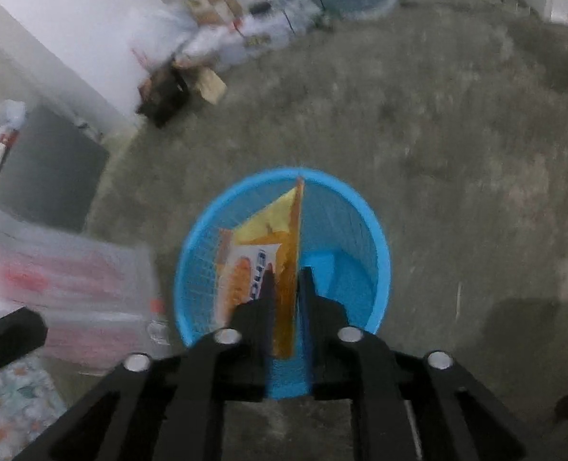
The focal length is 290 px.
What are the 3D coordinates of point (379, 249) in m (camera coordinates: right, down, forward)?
(0.083, 0.017, 0.248)

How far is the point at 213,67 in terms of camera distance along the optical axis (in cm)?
84.0

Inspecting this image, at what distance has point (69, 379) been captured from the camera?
64.7 centimetres

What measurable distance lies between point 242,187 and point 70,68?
35.79 inches

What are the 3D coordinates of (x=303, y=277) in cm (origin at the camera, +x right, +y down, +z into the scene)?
(0.8, 1.9, 11.6)

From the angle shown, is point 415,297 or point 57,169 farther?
point 57,169

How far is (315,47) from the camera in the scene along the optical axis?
726 mm

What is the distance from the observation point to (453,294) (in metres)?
0.393

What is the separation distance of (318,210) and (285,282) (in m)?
0.254

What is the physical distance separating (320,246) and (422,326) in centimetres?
20.9

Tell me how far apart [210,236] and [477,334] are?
41.4 cm

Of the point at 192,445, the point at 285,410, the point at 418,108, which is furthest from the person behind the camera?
the point at 418,108

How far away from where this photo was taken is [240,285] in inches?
6.17

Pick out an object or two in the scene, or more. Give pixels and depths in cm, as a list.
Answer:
- yellow Enaak snack packet (259, 260): 14.5 cm
- round blue basket (350, 274): 46.0 cm

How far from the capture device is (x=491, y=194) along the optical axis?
0.407m

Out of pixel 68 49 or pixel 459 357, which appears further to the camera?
pixel 68 49

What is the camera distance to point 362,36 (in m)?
0.669

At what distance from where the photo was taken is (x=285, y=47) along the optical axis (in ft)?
2.573
